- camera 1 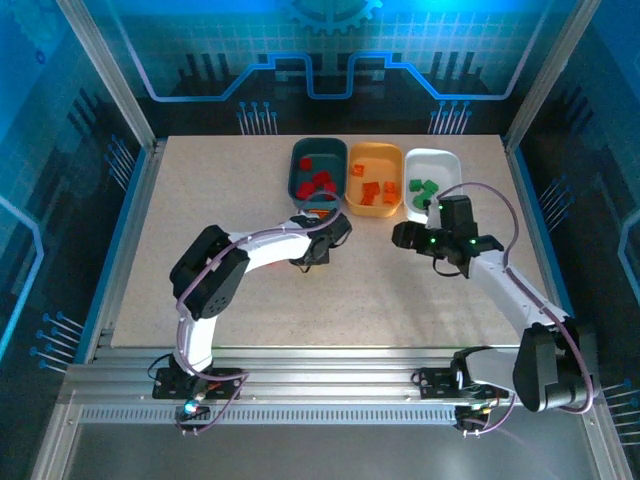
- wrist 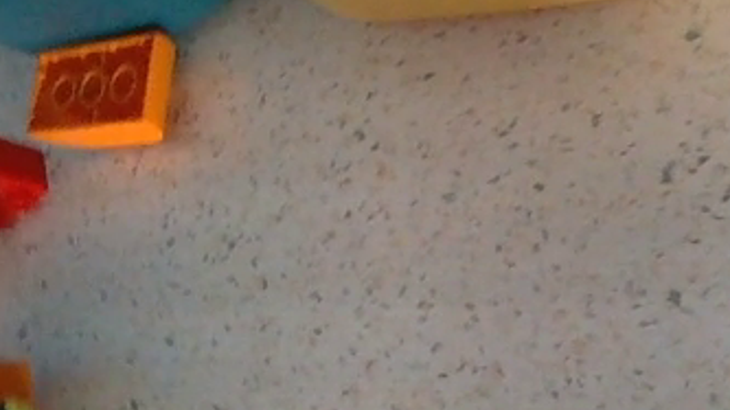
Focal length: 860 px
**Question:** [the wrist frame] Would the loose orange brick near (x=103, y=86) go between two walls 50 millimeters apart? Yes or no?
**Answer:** yes

